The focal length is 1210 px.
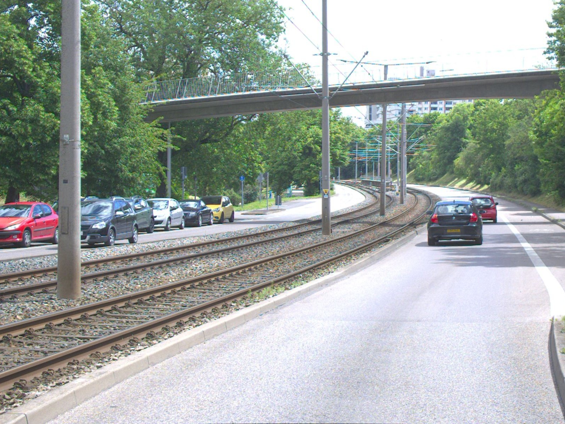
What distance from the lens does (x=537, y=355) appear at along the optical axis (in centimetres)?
1152

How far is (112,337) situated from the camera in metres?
14.4

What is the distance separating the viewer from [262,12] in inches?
2940

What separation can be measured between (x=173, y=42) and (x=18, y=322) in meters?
58.9

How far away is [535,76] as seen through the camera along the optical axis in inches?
2436

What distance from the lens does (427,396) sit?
30.1ft

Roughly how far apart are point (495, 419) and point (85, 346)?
6.38 meters

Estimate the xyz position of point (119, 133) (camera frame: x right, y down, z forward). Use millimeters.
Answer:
(-7737, -3698, 57372)

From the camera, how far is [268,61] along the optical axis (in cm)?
7297

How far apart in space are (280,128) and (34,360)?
68.1 m

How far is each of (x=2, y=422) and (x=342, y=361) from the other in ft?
13.8

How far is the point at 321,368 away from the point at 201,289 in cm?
1113

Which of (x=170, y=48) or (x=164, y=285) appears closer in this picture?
(x=164, y=285)

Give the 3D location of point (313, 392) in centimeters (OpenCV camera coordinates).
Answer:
(24, 140, 946)

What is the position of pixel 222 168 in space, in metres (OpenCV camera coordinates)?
(-3.86, -2.80, 77.50)

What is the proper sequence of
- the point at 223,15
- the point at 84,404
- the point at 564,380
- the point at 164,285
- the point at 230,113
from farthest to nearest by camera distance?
the point at 223,15 > the point at 230,113 > the point at 164,285 > the point at 564,380 > the point at 84,404

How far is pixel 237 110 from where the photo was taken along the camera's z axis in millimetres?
68622

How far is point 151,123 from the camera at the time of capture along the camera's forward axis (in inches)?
2369

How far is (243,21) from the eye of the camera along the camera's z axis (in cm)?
7335

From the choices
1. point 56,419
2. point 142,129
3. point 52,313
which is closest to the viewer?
point 56,419

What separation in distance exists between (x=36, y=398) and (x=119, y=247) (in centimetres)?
2458

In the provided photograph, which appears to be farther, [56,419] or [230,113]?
[230,113]

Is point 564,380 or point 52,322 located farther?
point 52,322
